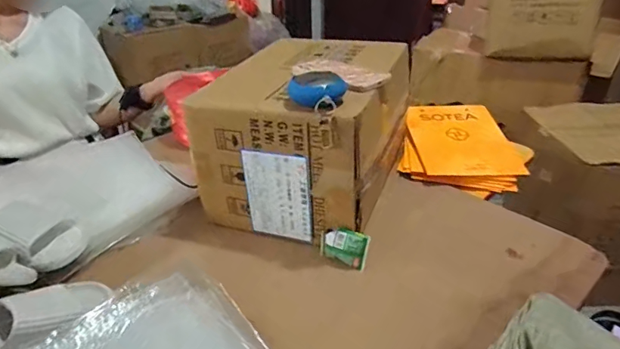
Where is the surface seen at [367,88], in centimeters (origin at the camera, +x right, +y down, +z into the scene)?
(8.8, -13.1, 68.0)

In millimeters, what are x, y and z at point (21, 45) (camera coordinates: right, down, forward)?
(-687, -307, 1069)

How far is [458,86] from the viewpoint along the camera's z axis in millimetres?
1800

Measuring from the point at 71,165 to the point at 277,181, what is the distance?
522mm

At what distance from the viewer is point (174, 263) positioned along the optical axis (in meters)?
0.712

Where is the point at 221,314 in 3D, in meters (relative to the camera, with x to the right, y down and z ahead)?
(-0.118, 0.188, 0.603)

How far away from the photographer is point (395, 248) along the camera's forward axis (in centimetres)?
72.9

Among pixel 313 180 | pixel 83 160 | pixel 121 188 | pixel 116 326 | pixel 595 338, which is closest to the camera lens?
pixel 595 338

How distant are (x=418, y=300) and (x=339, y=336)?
0.127 metres

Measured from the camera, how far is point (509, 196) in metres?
1.474

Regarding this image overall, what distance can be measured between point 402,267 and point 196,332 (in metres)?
0.317

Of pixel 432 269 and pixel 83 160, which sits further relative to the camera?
pixel 83 160

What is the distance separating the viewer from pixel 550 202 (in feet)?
4.453

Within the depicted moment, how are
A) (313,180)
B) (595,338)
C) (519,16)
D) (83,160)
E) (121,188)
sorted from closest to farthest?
(595,338)
(313,180)
(121,188)
(83,160)
(519,16)

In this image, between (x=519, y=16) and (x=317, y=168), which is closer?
(x=317, y=168)

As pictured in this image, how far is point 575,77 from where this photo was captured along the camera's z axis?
63.63 inches

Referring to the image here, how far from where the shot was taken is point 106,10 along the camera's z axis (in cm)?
229.2

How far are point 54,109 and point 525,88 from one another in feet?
5.194

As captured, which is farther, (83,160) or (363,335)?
(83,160)

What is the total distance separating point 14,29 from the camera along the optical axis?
1.098 m

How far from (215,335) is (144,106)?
80.3cm

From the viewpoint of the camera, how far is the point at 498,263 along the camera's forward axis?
2.243ft

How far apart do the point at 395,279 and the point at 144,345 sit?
360 millimetres
